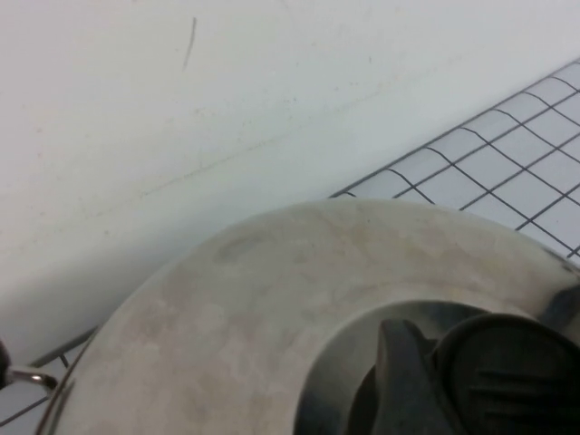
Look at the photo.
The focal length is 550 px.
- more distant: the surface at (259, 110) or the surface at (526, 169): the surface at (526, 169)
- range the surface at (122, 32) to the surface at (432, 184): 0.384m
- sensor-to-surface at (565, 244) distance: 0.528m
